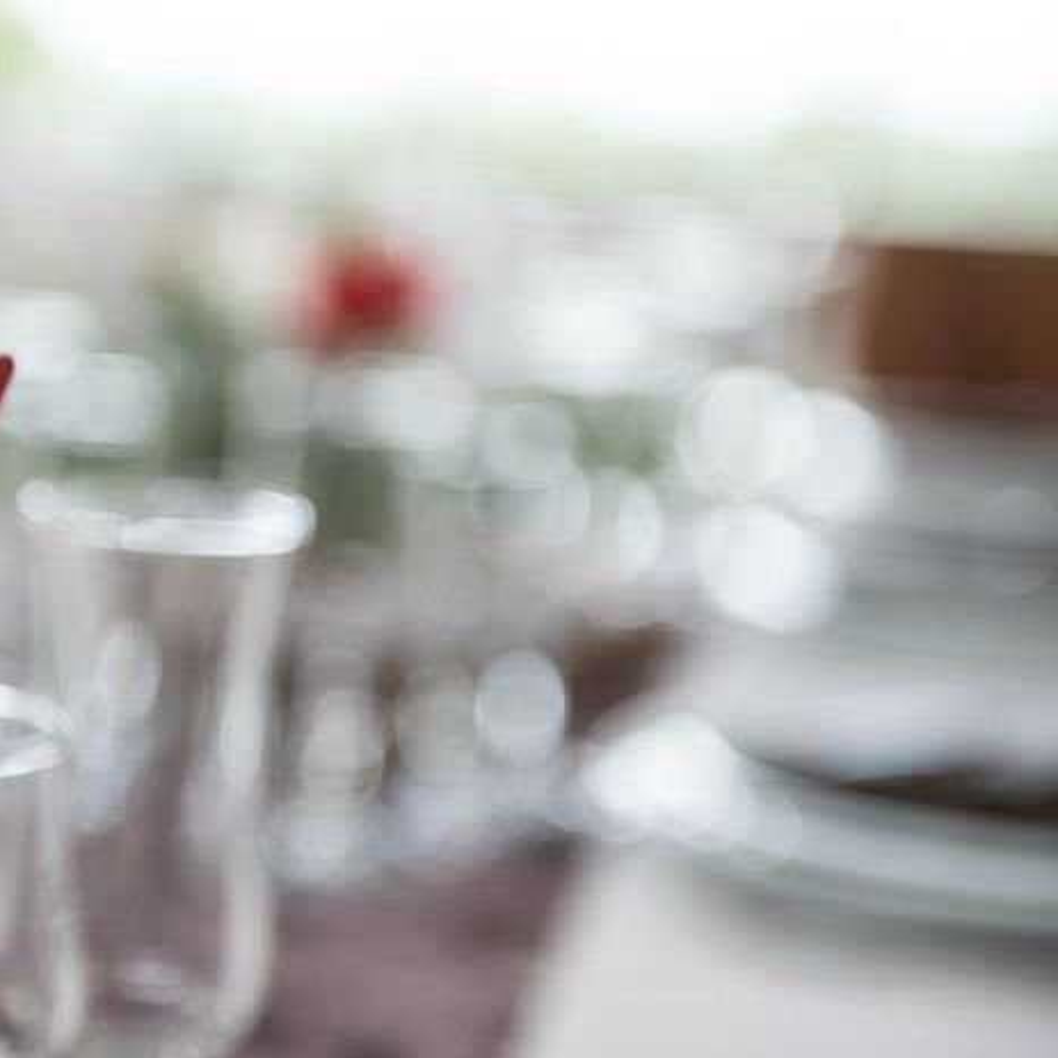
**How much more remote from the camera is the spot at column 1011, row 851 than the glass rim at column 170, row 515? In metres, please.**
0.15

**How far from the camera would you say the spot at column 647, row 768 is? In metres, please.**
1.01

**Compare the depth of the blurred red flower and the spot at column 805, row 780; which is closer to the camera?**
spot at column 805, row 780

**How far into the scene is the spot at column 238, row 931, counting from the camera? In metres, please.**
0.73

